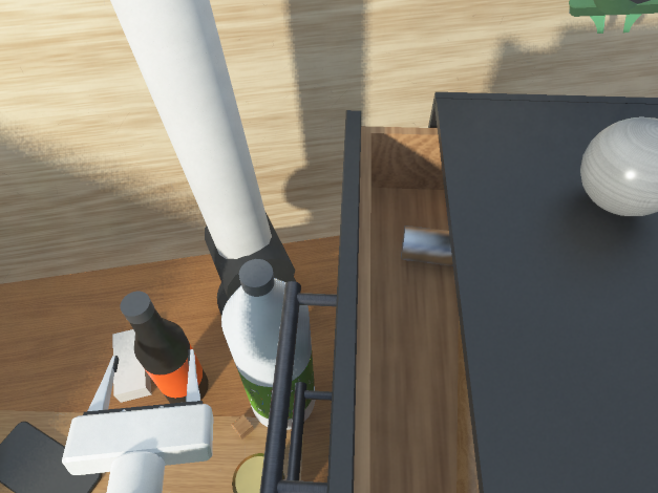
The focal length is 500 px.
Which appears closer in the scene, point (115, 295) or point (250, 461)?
point (250, 461)

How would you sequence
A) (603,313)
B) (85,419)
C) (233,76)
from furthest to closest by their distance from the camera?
(233,76) > (85,419) > (603,313)

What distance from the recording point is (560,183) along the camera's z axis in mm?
325

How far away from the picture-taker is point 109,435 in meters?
0.452

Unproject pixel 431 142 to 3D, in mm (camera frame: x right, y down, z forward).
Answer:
(81, -82, 394)

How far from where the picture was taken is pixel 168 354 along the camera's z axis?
57.1 cm

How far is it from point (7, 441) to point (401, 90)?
2.361 feet

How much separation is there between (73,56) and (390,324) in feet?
1.727

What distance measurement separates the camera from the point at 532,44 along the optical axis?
2.362 ft

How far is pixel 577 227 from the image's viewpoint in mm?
303

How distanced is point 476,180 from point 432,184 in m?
0.106

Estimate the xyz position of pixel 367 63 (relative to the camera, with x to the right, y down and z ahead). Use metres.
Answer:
(0.054, -0.254, 0.697)

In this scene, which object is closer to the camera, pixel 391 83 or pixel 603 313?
pixel 603 313

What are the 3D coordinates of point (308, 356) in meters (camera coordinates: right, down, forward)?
(-0.023, 0.119, 0.546)

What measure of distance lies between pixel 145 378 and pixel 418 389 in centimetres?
47.7

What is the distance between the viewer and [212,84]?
0.426 m

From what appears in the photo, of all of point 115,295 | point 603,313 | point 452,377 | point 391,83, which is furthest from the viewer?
point 115,295

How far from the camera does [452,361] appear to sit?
34.2cm

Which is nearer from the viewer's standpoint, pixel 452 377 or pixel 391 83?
pixel 452 377

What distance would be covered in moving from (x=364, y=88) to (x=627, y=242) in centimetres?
50.5

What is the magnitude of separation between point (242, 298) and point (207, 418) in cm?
11.9

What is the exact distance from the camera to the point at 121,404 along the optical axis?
2.259 feet

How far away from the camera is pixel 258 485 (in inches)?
19.80
